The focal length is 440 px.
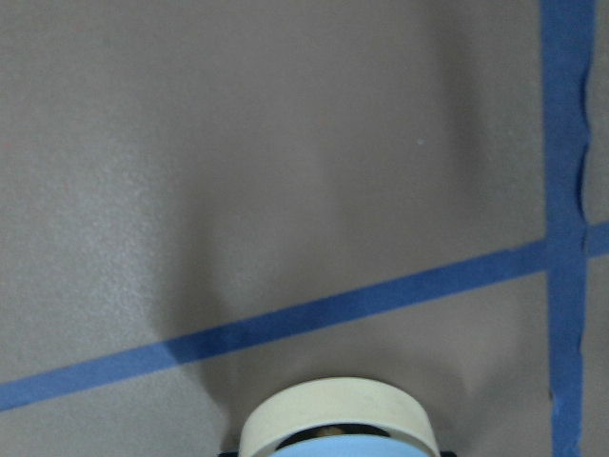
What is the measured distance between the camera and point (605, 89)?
0.118 metres

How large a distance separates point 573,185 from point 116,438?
179mm

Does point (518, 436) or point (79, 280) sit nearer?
point (79, 280)

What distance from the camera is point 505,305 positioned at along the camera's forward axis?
5.59 inches

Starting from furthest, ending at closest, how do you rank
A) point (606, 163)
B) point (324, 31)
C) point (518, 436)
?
point (518, 436) → point (606, 163) → point (324, 31)

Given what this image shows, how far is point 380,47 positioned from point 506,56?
33 millimetres

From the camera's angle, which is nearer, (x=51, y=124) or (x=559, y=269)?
(x=51, y=124)

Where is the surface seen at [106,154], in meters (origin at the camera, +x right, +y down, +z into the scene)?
(-0.054, -0.021, 0.121)

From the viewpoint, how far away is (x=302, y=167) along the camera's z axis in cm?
12.4

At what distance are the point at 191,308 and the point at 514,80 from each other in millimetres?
117

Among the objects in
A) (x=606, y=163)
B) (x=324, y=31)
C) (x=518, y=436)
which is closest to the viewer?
(x=324, y=31)

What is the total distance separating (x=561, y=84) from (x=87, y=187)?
133 mm

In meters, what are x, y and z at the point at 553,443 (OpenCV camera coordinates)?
(0.095, 0.082, 0.168)

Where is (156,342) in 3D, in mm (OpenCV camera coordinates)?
(-50, 38, 151)

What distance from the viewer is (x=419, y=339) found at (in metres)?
0.147

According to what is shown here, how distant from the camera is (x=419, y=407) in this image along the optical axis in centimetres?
14.8

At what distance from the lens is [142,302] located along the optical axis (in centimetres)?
14.4

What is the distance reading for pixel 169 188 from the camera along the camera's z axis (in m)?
0.126

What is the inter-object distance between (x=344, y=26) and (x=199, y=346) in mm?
109

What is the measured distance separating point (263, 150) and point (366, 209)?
35 millimetres

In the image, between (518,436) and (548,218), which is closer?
(548,218)

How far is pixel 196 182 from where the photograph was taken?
0.412ft

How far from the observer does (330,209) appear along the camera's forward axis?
0.429 feet
